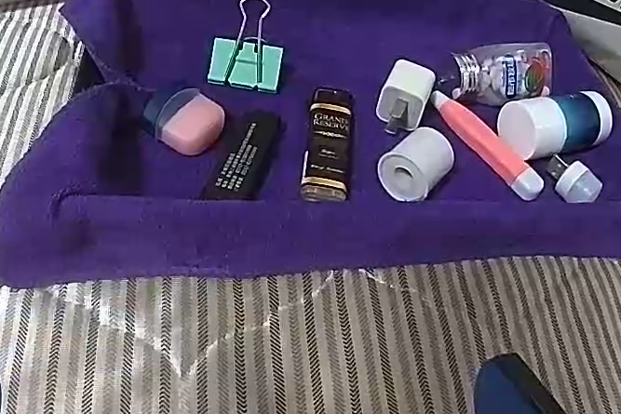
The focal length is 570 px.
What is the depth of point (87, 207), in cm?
23.3
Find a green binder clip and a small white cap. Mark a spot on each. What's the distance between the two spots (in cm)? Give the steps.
Green binder clip: at (248, 60), depth: about 33.1 cm
Small white cap: at (417, 163), depth: about 26.9 cm
Gap in the image plane: about 10.3 cm
Depth gap = 33.1 - 26.9 = 6.2 cm
Total distance = sqrt(gap in the image plane^2 + depth gap^2) = sqrt(10.3^2 + 6.2^2) = 12.0 cm
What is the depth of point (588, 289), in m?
0.263
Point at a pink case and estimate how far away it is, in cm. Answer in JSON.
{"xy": [187, 121], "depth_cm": 29.1}
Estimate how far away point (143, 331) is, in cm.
23.9
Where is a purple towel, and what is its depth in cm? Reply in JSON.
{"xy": [341, 237], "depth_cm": 24.8}
